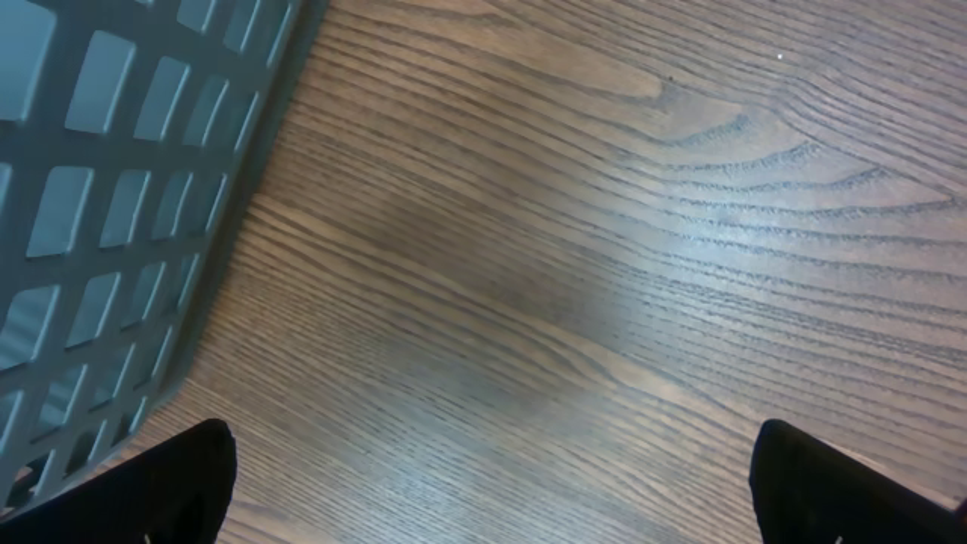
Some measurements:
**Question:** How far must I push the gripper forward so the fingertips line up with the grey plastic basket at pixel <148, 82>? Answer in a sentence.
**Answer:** Projected onto the approach axis, the distance from the fingertips to the grey plastic basket at pixel <148, 82> comes to 8.3 centimetres.

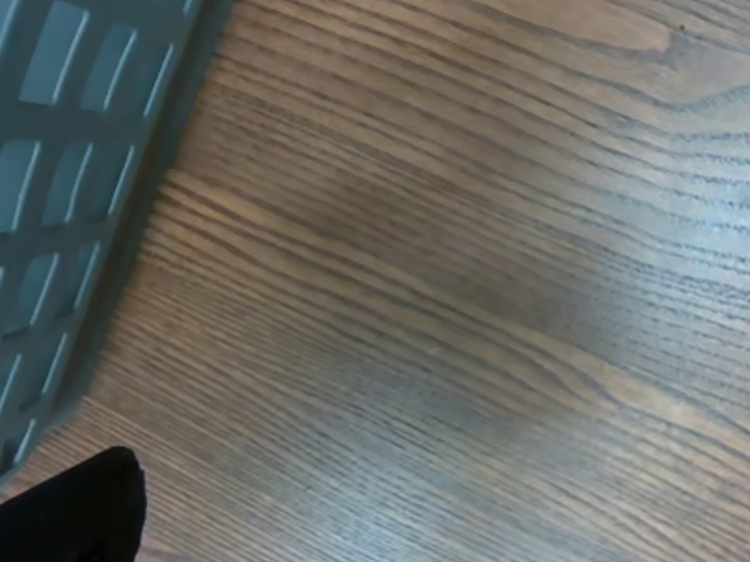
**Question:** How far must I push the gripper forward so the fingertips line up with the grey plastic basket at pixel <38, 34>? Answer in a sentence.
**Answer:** Projected onto the approach axis, the distance from the fingertips to the grey plastic basket at pixel <38, 34> comes to 8.3 centimetres.

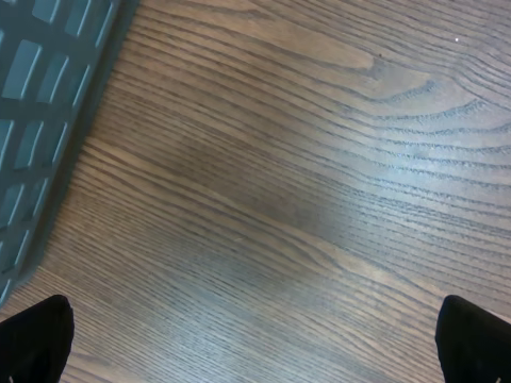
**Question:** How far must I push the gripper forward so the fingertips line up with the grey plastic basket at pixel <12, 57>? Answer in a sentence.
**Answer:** Projected onto the approach axis, the distance from the fingertips to the grey plastic basket at pixel <12, 57> comes to 8.3 centimetres.

